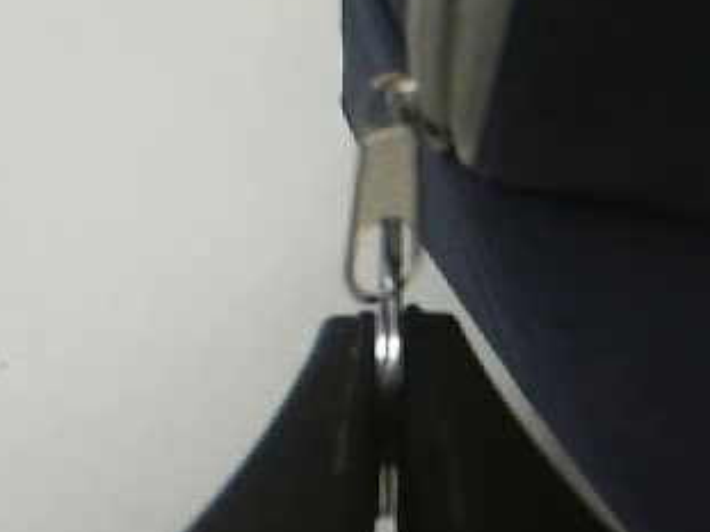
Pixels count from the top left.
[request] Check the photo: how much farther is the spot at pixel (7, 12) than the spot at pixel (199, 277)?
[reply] 4.4cm farther.
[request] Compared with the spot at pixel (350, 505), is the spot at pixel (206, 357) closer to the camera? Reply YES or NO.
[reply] NO
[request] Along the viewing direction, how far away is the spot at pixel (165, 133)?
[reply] Somewhere near 24.5cm.
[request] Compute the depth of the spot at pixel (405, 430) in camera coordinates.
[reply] The spot at pixel (405, 430) sits about 9.9cm away.
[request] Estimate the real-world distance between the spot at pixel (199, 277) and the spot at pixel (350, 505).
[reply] Best guess: 14.5cm.
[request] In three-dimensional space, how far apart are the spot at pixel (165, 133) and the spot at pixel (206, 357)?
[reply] It's about 5.7cm.
